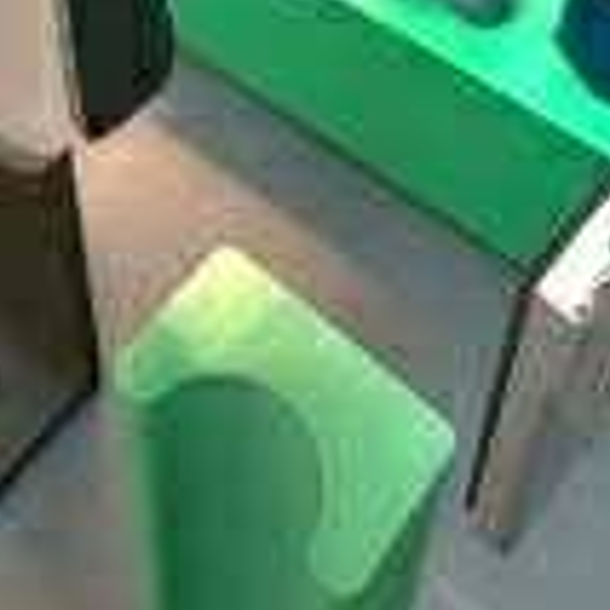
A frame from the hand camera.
**hey which is further back, the spot at (353,284) or the spot at (353,595)**
spot at (353,284)

**Please give distance of the spot at (353,284) from the spot at (296,509). In centimeters, please. Roughly is fine.**
15

**Is the spot at (543,394) farther from the camera than the spot at (474,589)?**
No.

**Please tell me the depth of the spot at (296,509) as seen from the camera. In centimeters, please. Roughly is fine.**
19

**How far back from the lens is the spot at (486,595)? In centimeters, please. Roughly is fine.**
26

**Report the point-to-point distance between the spot at (543,394) and the spot at (474,589). In centimeters, please. Roughly is fine.**
16

